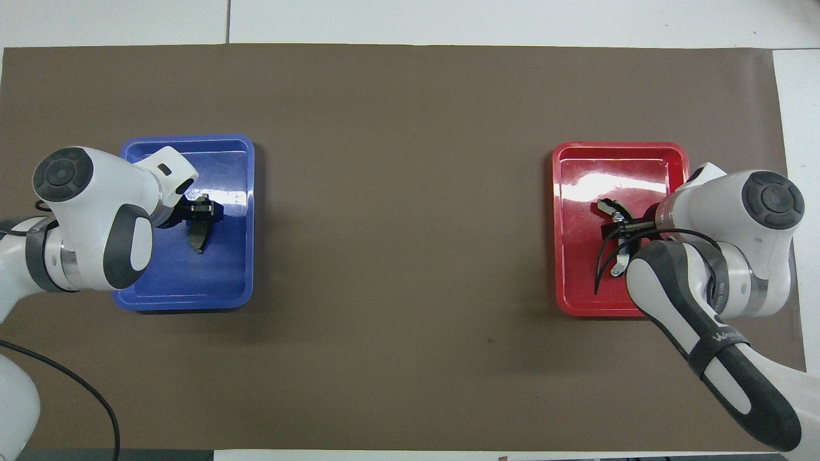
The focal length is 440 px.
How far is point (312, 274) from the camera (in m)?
0.850
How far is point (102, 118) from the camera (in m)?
0.885
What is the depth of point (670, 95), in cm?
88.6
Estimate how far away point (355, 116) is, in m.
0.887
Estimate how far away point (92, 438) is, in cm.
81.2
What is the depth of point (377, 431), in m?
0.814
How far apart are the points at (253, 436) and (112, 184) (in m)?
0.527
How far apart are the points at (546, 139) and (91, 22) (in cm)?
97.8
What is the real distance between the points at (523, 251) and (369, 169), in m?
0.344
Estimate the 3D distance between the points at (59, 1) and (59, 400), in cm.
81.1
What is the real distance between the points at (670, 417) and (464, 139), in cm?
65.2
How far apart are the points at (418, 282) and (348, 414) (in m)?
0.277
